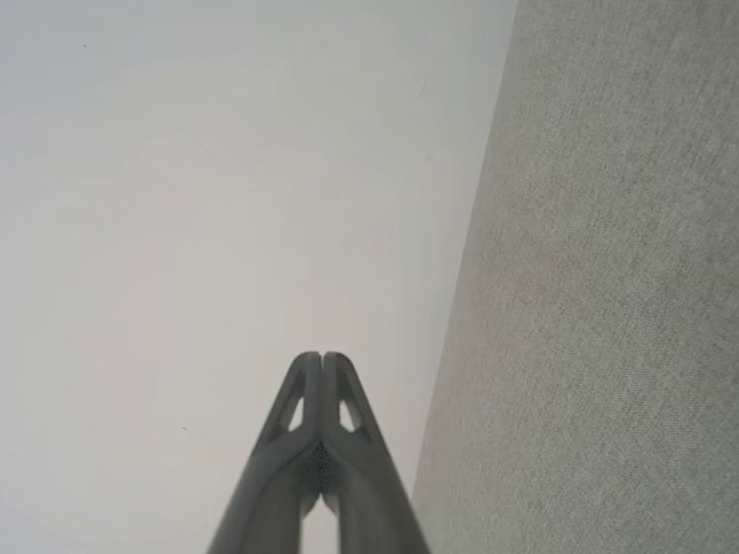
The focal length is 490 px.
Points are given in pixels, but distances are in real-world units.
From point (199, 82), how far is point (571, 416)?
44.7cm

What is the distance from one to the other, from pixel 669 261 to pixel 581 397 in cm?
7.9

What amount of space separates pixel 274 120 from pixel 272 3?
0.365ft

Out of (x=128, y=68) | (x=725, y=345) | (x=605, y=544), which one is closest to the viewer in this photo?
(x=725, y=345)

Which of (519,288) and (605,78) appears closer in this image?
(605,78)

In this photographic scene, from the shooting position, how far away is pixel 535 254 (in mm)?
278

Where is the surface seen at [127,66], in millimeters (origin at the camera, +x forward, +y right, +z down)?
(465, -239, -209)

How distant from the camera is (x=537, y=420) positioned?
0.272 m

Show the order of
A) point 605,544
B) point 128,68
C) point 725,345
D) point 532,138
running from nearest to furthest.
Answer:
1. point 725,345
2. point 605,544
3. point 532,138
4. point 128,68

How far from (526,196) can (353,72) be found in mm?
295

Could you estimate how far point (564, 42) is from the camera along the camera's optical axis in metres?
0.255

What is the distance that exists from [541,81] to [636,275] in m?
0.135

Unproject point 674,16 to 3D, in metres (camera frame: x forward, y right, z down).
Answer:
(0.177, 0.104, -0.089)

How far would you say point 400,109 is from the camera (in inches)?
20.78

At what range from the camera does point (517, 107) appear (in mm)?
311

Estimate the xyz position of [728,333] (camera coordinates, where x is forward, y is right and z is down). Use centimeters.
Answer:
(15.5, 10.6, 1.7)

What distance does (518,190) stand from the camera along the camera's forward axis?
0.305 meters

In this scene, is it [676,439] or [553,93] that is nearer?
[676,439]

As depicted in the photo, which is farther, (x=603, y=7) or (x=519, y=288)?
(x=519, y=288)

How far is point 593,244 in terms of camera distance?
0.734ft

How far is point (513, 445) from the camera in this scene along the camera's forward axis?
0.303m

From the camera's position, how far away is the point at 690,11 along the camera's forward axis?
0.169 meters

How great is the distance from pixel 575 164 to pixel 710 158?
0.080 metres
